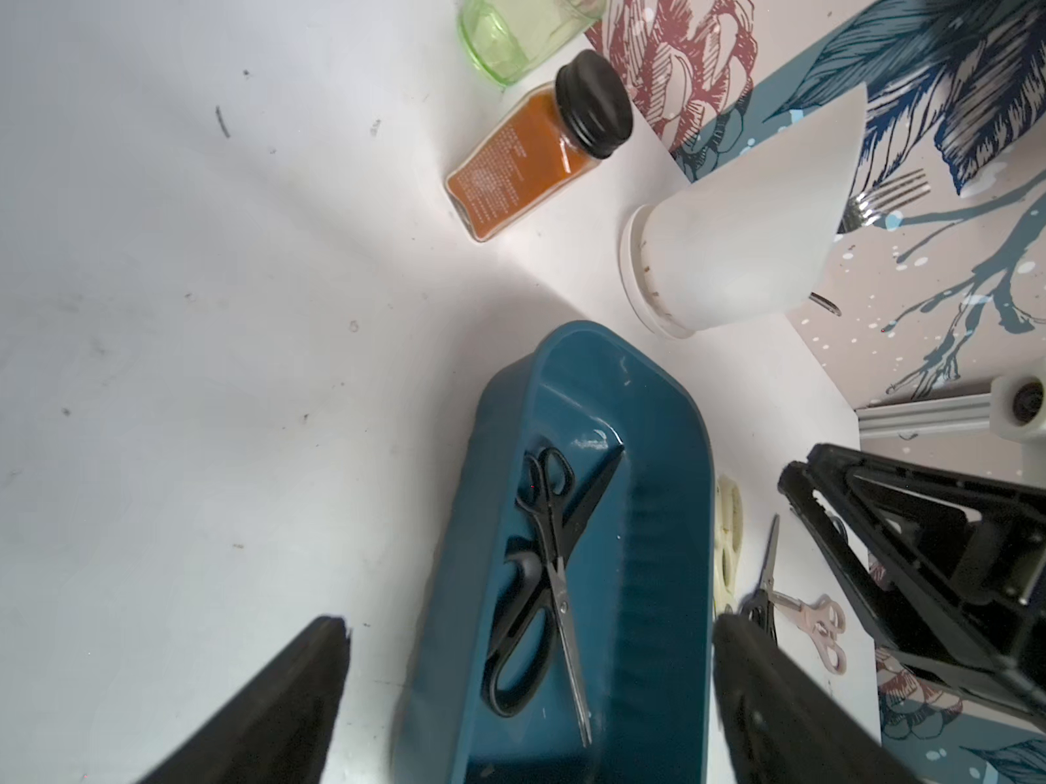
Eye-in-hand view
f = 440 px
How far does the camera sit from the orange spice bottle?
21.0 centimeters
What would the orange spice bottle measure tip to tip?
11.0 centimeters
